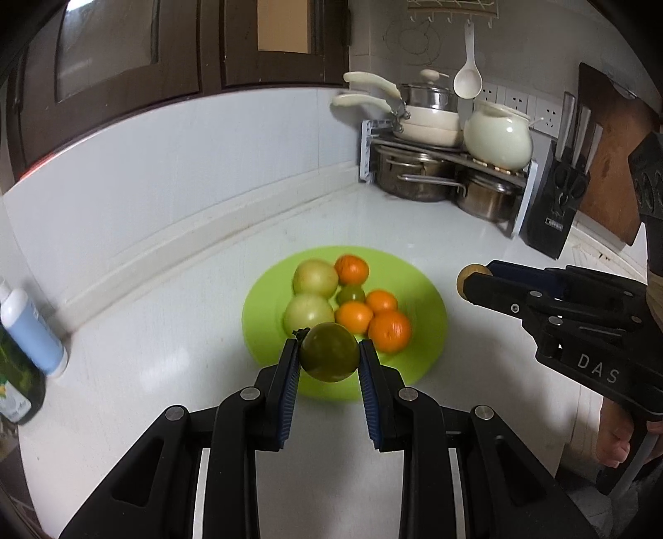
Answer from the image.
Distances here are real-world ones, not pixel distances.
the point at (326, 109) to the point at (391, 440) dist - 22.2 inches
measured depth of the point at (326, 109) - 17.6 inches
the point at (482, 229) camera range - 17.6 inches
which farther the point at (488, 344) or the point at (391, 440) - the point at (488, 344)
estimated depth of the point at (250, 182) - 16.3 inches
